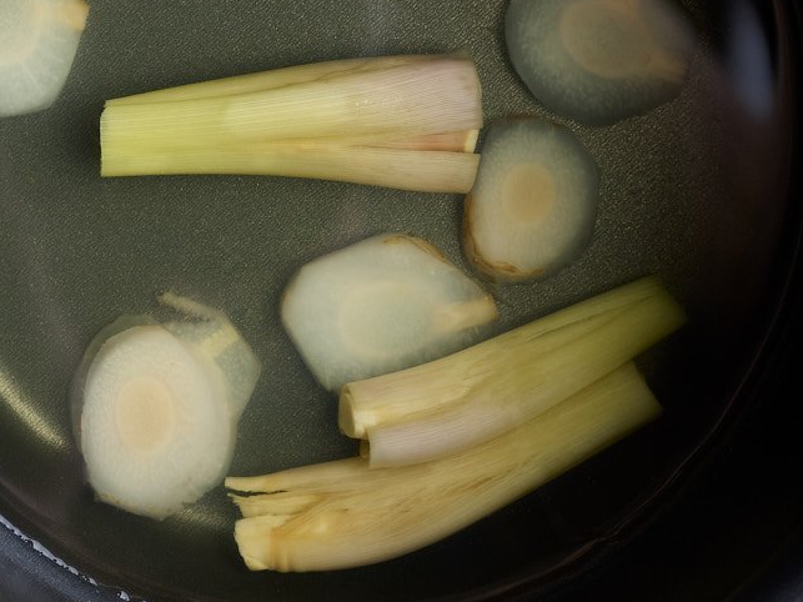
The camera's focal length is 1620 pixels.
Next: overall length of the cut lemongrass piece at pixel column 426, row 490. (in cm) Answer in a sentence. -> Tip to tip, the cut lemongrass piece at pixel column 426, row 490 measures about 7.4 cm.
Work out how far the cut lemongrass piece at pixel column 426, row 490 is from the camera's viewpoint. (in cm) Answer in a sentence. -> From where the picture was taken, the cut lemongrass piece at pixel column 426, row 490 is about 26.8 cm away.
